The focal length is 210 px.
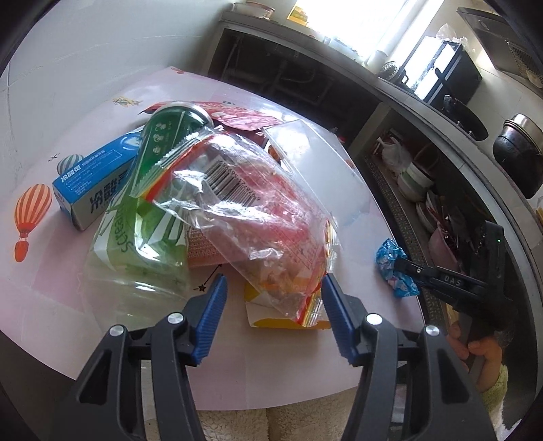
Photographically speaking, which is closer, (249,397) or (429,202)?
(249,397)

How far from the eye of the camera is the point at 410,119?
667 mm

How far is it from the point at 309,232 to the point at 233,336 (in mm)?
94

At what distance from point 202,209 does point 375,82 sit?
126.8 centimetres

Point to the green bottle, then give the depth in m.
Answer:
(125, 229), 0.090 m

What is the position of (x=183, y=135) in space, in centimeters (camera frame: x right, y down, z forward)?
(-6.2, -6.5, 12.7)

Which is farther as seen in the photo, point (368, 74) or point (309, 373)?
point (368, 74)

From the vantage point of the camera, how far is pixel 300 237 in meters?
0.133

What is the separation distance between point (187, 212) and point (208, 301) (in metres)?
0.047

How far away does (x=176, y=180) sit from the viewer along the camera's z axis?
0.106 m

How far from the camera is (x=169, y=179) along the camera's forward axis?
10.4 cm

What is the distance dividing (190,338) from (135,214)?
0.070 metres

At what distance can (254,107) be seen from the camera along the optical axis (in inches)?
17.10

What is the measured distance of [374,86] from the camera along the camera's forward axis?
2.879ft

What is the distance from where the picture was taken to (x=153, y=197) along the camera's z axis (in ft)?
0.316

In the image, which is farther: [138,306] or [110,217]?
[138,306]

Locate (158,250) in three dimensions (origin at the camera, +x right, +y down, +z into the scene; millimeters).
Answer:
(-59, 11, 97)

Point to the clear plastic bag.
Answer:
(258,217)

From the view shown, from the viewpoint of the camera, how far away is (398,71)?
0.969 m
